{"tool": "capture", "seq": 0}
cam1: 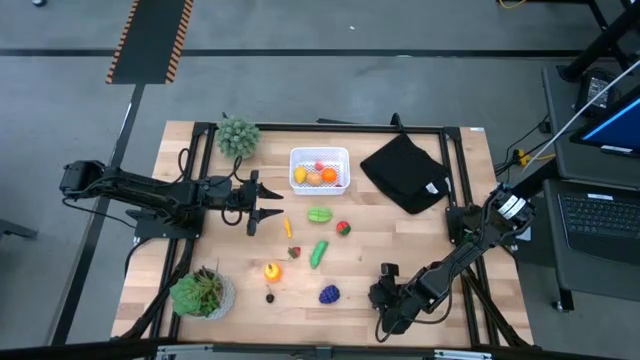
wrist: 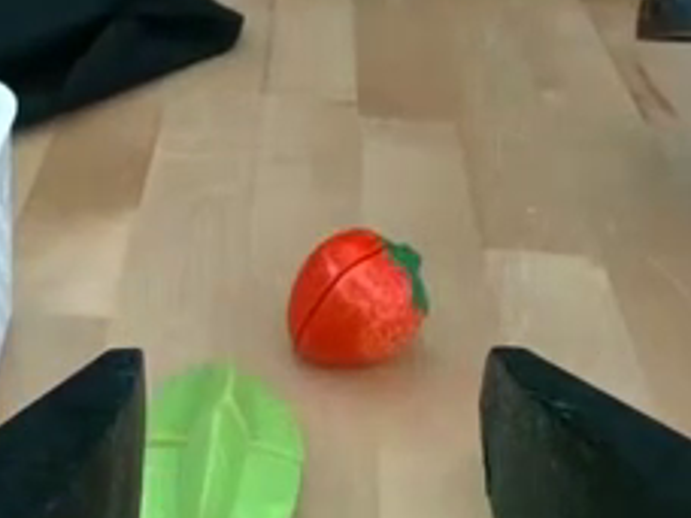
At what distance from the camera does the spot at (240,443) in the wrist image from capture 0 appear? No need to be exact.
10 inches
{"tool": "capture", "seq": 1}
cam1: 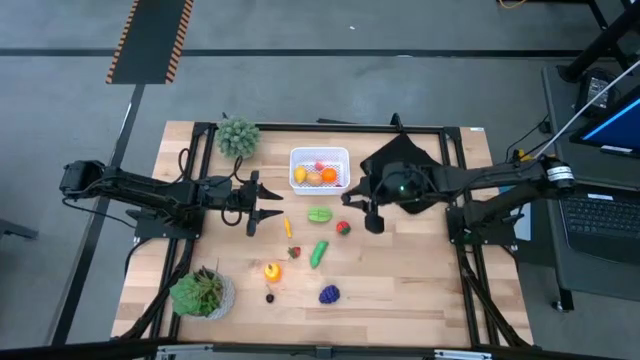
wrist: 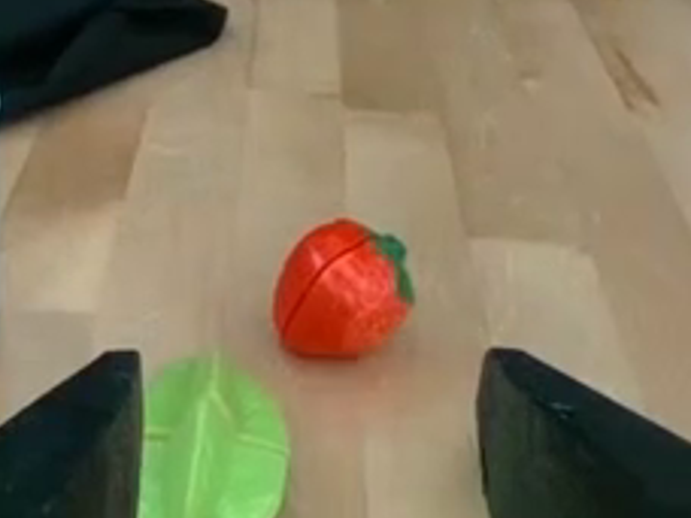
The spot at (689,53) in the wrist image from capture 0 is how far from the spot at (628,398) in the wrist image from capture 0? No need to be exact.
12 inches
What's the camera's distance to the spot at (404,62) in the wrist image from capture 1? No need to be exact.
21 inches
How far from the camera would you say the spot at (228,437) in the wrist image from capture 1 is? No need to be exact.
10 inches
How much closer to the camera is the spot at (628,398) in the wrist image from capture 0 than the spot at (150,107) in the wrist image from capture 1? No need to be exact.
5 inches
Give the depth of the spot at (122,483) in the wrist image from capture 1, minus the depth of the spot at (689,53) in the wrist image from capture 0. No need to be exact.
-19 inches
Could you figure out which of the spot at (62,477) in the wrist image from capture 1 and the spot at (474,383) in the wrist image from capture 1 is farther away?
the spot at (474,383) in the wrist image from capture 1
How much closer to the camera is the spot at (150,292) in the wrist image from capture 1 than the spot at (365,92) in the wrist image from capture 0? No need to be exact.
6 inches
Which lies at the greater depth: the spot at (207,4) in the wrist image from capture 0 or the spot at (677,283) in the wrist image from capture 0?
the spot at (207,4) in the wrist image from capture 0
